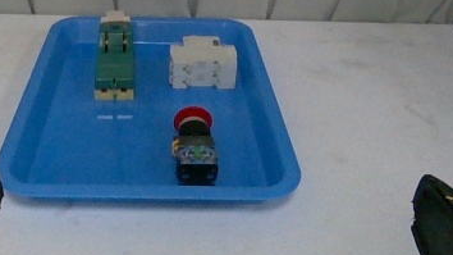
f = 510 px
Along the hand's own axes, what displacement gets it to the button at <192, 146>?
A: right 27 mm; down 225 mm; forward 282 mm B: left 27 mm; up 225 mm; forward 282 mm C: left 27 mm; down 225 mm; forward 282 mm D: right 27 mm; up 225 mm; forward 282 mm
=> A
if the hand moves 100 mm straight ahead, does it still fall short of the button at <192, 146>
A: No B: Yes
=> B
